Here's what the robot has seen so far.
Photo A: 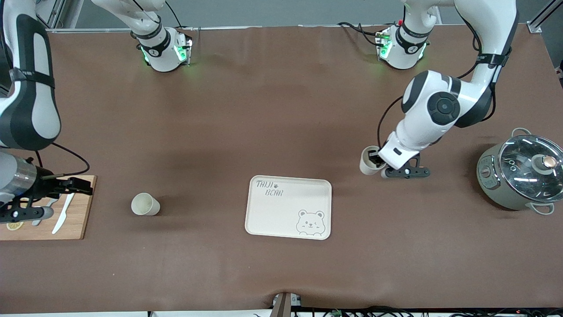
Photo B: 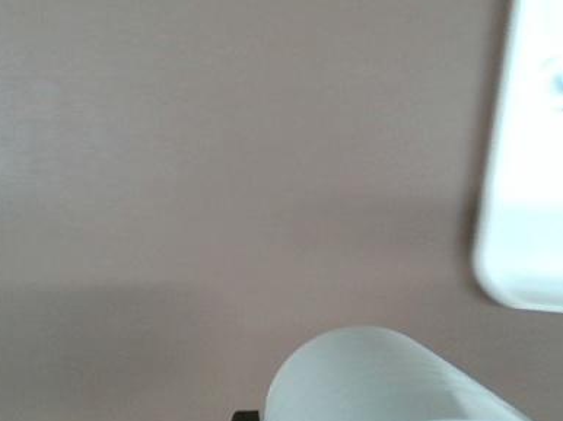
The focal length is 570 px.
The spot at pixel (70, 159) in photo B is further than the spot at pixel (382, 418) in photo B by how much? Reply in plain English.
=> That's about 8.3 in.
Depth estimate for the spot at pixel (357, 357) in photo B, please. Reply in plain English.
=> I'd say 6.1 in.
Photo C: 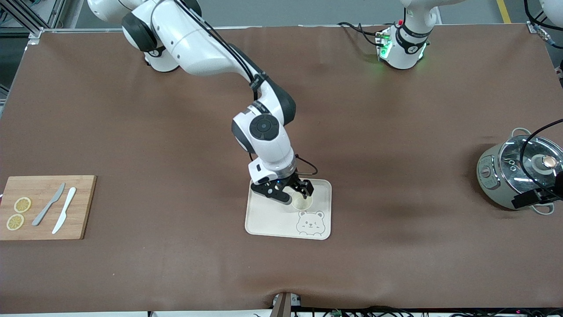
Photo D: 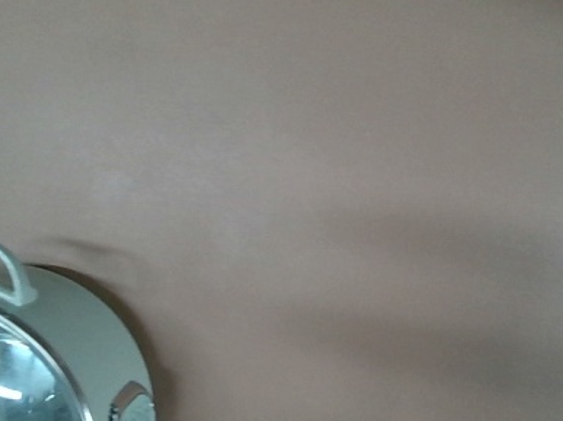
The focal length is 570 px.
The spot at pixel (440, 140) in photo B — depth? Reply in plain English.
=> Roughly 12.9 in from the viewpoint.
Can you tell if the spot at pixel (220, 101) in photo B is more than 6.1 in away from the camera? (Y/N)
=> Y
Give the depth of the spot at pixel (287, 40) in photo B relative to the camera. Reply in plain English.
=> I'd estimate 12.6 in.
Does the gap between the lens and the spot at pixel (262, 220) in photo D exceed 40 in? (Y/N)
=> N
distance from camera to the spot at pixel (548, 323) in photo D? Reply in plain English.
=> Looks like 18.9 in.
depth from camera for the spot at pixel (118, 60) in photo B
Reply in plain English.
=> It's 12.5 in away.
